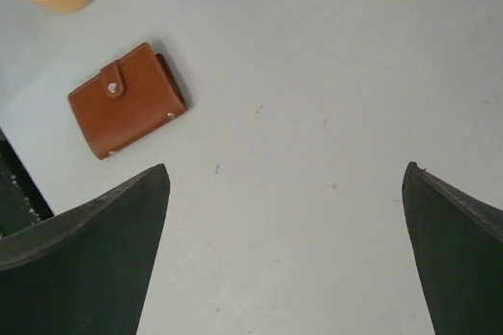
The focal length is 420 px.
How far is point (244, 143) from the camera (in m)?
0.410
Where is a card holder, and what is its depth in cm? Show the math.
Pixel: (126, 101)
Edge pixels: (80, 127), (170, 74)
Apparent size = sqrt((170 - 80)^2 + (127 - 74)^2) = 104 px
Actual size: about 10.8 cm
Distance from the camera = focal length * actual size / apparent size = 420 * 10.8 / 104 = 43.6 cm
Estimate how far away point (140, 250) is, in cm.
12.1
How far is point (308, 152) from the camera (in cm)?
39.9
